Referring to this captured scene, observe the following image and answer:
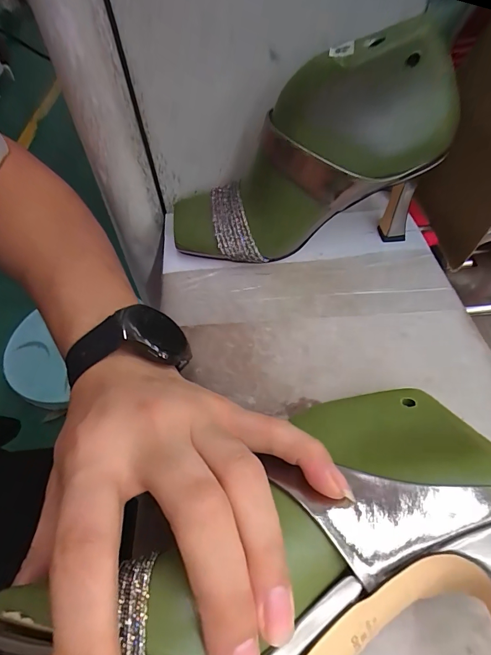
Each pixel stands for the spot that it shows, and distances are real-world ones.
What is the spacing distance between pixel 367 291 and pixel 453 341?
75 mm

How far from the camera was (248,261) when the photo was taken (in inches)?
13.02

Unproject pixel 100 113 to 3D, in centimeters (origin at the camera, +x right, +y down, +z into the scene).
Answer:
(-11.6, -17.1, 29.8)

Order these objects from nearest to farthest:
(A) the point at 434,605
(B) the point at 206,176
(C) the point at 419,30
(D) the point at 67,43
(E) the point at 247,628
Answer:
(E) the point at 247,628, (A) the point at 434,605, (C) the point at 419,30, (D) the point at 67,43, (B) the point at 206,176

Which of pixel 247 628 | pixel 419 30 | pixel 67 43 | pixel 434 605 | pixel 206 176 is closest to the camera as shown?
pixel 247 628

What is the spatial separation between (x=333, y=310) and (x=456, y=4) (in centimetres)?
25.1

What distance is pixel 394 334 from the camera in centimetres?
27.8

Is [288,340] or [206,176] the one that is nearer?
[288,340]

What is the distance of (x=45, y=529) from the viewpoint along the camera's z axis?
0.175 metres

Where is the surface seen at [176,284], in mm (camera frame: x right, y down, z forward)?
(-62, -38, 333)

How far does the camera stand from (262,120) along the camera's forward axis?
288 mm

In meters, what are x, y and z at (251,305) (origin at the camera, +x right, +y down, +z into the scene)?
(0.005, -0.019, 0.310)

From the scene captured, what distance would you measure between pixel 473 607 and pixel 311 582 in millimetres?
96

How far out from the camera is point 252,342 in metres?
0.286

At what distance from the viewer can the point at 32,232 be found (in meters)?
0.281

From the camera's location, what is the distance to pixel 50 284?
25.5 cm

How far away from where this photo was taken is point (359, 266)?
0.329m

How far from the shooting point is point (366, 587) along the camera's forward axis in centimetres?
14.8

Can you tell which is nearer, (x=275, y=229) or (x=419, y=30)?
(x=419, y=30)

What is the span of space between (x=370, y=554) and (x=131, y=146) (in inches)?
13.54

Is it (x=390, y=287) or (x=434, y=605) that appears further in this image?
(x=390, y=287)

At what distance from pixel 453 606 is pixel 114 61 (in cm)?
41.2

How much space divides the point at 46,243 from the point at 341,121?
0.744ft
